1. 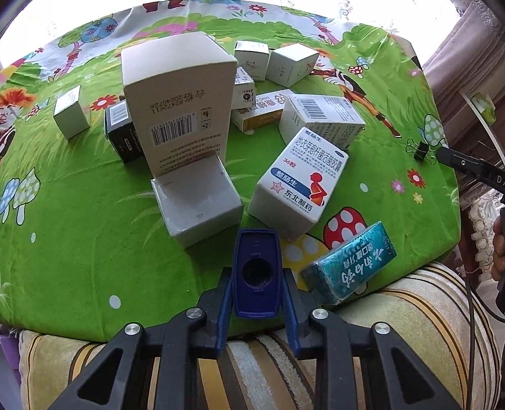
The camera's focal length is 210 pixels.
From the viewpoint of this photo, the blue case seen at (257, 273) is 0.113 metres away.
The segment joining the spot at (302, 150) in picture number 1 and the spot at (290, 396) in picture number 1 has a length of 0.144 metres.
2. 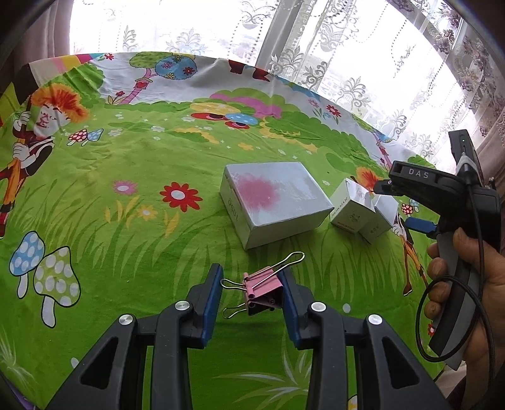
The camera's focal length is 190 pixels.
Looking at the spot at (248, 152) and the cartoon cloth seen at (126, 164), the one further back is the spot at (248, 152).
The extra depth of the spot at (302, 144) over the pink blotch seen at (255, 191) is 0.146 metres.
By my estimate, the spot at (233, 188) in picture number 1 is 0.119 metres from the camera.
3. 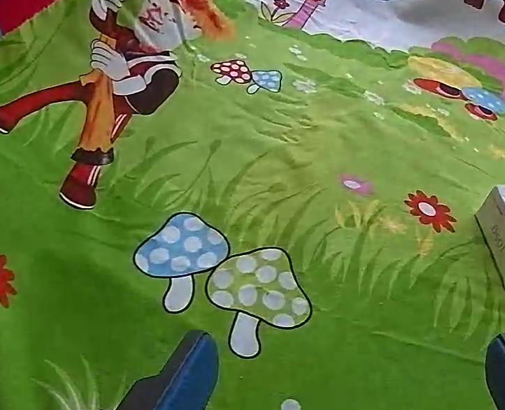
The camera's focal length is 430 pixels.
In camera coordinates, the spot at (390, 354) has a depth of 0.217 metres.
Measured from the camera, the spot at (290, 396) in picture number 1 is 0.066 metres away.
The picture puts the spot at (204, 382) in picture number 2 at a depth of 0.092 metres.
